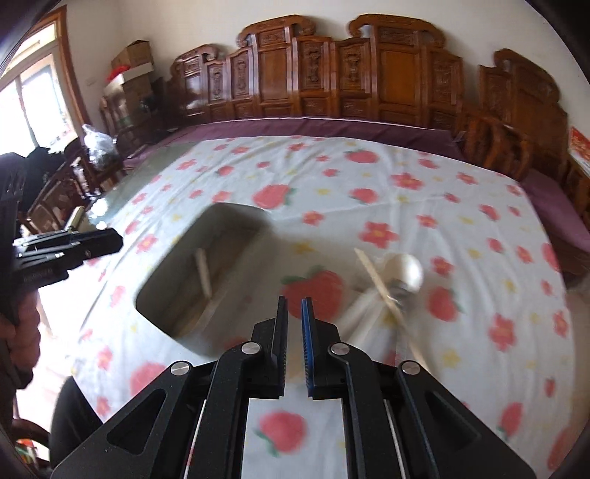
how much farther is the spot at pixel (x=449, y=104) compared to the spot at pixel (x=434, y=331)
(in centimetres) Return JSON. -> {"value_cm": 55.0}
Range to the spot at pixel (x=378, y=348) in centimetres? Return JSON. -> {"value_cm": 22.0}
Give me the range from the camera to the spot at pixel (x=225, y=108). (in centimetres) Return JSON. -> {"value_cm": 130.8}
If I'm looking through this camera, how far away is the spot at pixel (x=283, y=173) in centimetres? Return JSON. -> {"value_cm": 48.3}
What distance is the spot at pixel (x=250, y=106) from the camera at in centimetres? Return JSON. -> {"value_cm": 123.7}
